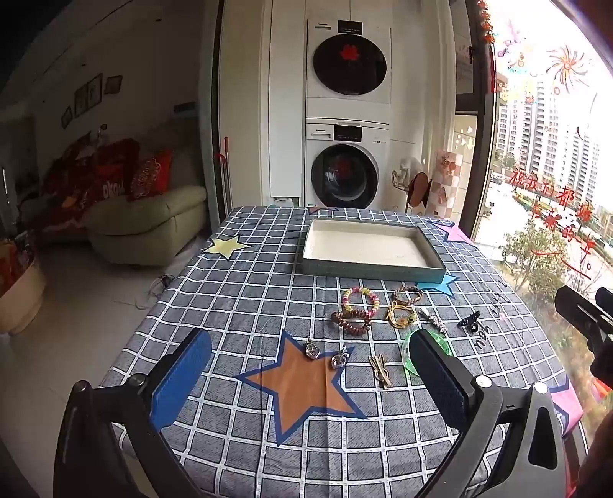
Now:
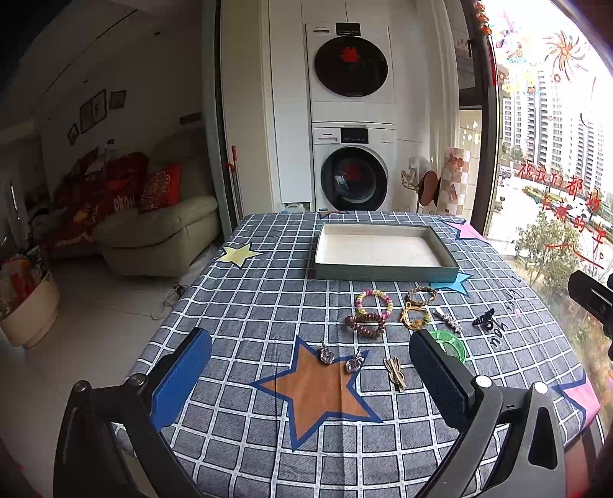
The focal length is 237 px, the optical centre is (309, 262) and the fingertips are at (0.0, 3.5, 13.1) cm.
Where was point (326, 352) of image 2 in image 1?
[312, 347]
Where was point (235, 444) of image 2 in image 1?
[220, 437]
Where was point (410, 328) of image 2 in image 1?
[396, 327]
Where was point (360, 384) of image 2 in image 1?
[345, 380]
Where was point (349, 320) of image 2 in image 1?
[336, 316]
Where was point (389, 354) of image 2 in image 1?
[374, 352]
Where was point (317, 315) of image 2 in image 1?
[303, 310]
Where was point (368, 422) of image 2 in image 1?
[353, 418]
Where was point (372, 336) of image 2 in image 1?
[357, 333]
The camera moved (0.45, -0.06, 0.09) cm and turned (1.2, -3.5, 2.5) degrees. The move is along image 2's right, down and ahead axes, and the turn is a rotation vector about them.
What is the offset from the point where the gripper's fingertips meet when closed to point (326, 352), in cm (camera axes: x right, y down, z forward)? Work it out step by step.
In image 1: (312, 347)
Lens distortion: small
With the camera's turn undone = (312, 347) rotated by (-1.2, 3.5, -2.5) degrees = (330, 352)
Shift in x = 330 - 326 = 4 px, too small to triangulate
Estimated depth ≈ 30.8 cm
Right of the camera ≈ 2.4 cm
Down from the camera ≈ 12.3 cm
From the fingertips = (right, down, depth) - fingertips = (2.4, 12.3, 30.8) - (0.0, 3.5, 13.1) = (2.4, 8.8, 17.7) cm
Between the fingers? no
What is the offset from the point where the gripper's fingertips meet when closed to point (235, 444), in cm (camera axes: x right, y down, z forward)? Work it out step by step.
In image 1: (220, 437)
Lens distortion: too large to triangulate
Estimated depth ≈ 19.6 cm
Right of the camera ≈ -8.2 cm
Down from the camera ≈ 20.2 cm
From the fingertips = (right, down, depth) - fingertips = (-8.2, 20.2, 19.6) - (0.0, 3.5, 13.1) = (-8.2, 16.7, 6.5) cm
Between the fingers? no
